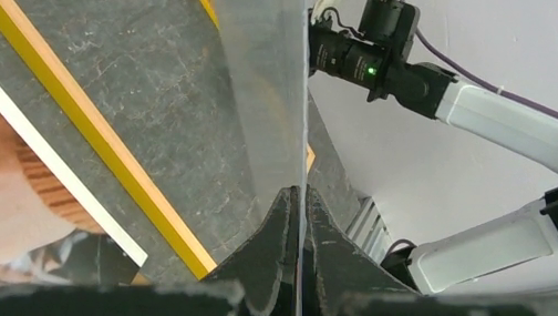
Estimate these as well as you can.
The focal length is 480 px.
Euclidean distance the point at [324, 267] to the point at [352, 162] (centimeters)	91.6
Euclidean distance the point at [402, 44] to the point at [256, 267] (centimeters)	55.0
Euclidean distance the point at [481, 128] to the point at [43, 80] (centimeters)	46.7
greater camera distance (the point at [402, 44], the point at [43, 80])	point at [402, 44]
